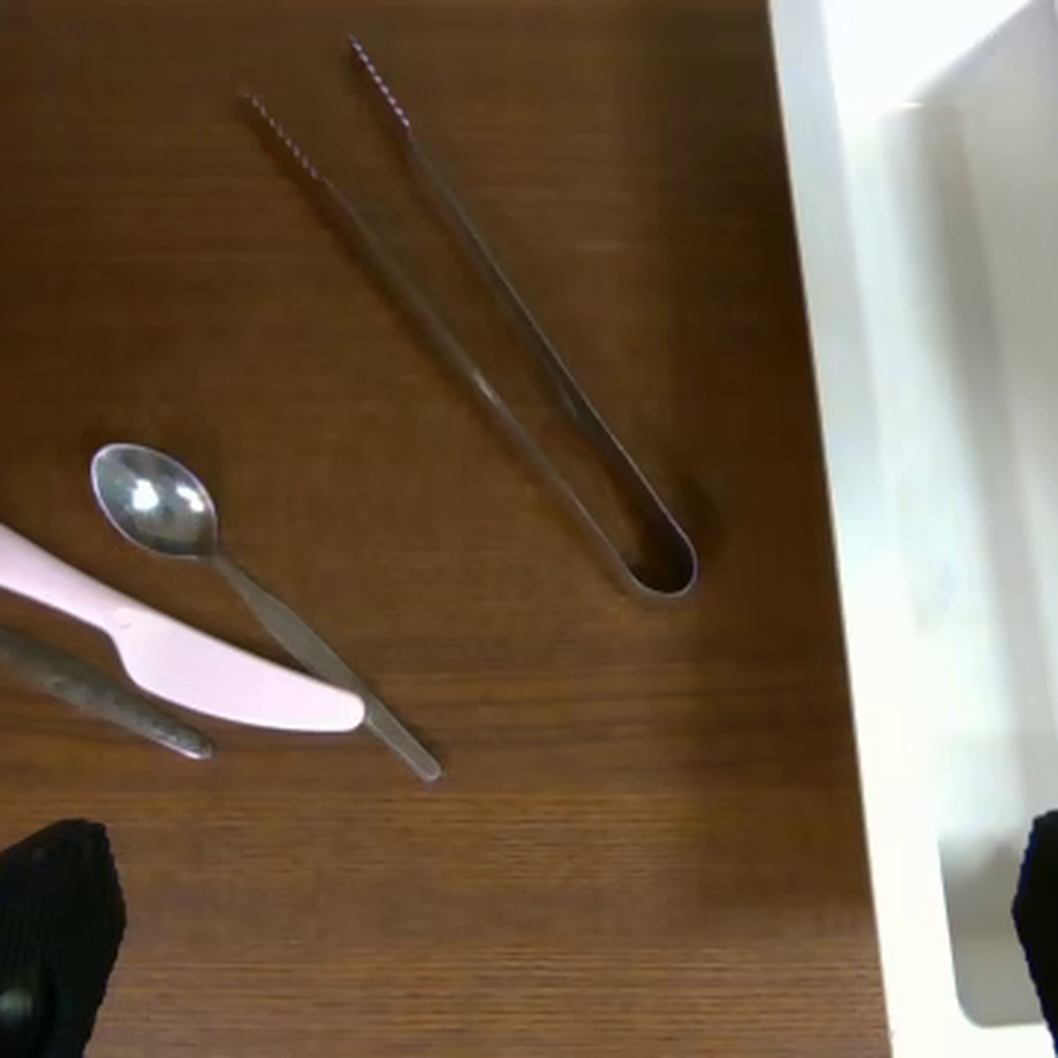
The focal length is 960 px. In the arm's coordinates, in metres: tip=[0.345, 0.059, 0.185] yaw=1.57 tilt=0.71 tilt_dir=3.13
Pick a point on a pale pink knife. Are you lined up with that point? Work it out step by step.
Pale pink knife: pixel (192, 671)
Where the gripper would land if it went straight down: (564, 808)
Error right in the image ≈ -0.113 m
Error up in the image ≈ 0.039 m
Image right, in the arm's axes = (cos(yaw), sin(yaw)) = (cos(1.57), sin(1.57)) = (0.001, 1.000)
Image up, in the arm's axes = (-sin(yaw), cos(yaw)) = (-1.000, 0.001)
Move = error right * image right + error up * image up = -0.113 * (0.001, 1.000) + 0.039 * (-1.000, 0.001) = (-0.039, -0.113) m
Target = tip + move = (0.345, 0.059) + (-0.039, -0.113) = (0.306, -0.054) m
Distance to move = sqrt((-0.039)^2 + (-0.113)^2) = 0.120 m
Lined up (within 0.02 m)? 0.120 >= 0.02, so no
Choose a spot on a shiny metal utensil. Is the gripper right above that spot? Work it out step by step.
Shiny metal utensil: pixel (662, 577)
Where the gripper would land if it went straight down: (564, 808)
Error right in the image ≈ 0.030 m
Error up in the image ≈ 0.070 m
Image right, in the arm's axes = (cos(yaw), sin(yaw)) = (cos(1.57), sin(1.57)) = (0.001, 1.000)
Image up, in the arm's axes = (-sin(yaw), cos(yaw)) = (-1.000, 0.001)
Move = error right * image right + error up * image up = 0.030 * (0.001, 1.000) + 0.070 * (-1.000, 0.001) = (-0.070, 0.030) m
Target = tip + move = (0.345, 0.059) + (-0.070, 0.030) = (0.275, 0.089) m
Distance to move = sqrt((-0.070)^2 + 0.030^2) = 0.076 m
Lined up (within 0.02 m)? 0.076 >= 0.02, so no
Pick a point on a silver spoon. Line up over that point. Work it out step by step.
Silver spoon: pixel (151, 495)
Where the gripper would land if it went straight down: (564, 808)
Error right in the image ≈ -0.124 m
Error up in the image ≈ 0.089 m
Image right, in the arm's axes = (cos(yaw), sin(yaw)) = (cos(1.57), sin(1.57)) = (0.001, 1.000)
Image up, in the arm's axes = (-sin(yaw), cos(yaw)) = (-1.000, 0.001)
Move = error right * image right + error up * image up = -0.124 * (0.001, 1.000) + 0.089 * (-1.000, 0.001) = (-0.089, -0.124) m
Target = tip + move = (0.345, 0.059) + (-0.089, -0.124) = (0.256, -0.065) m
Distance to move = sqrt((-0.089)^2 + (-0.124)^2) = 0.153 m
Lined up already (within 0.02 m)? 0.153 >= 0.02, so no
